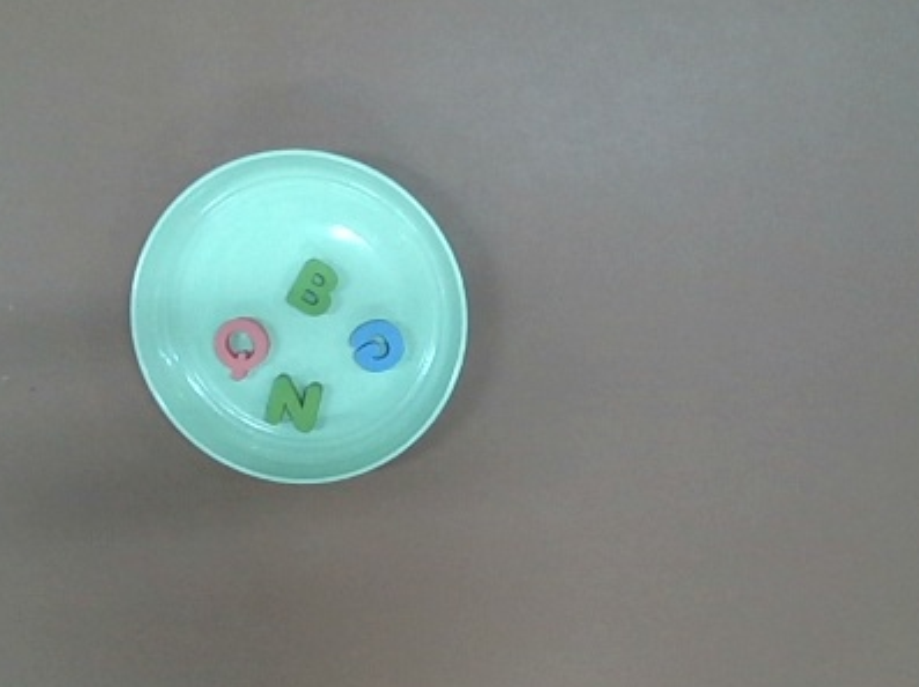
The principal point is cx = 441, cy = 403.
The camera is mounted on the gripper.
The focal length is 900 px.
Express the location of the small green letter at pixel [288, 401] relative to the camera as a 3D vector in centimetres, with the axes being x forward, y right, z down. (55.6, -9.4, -0.2)
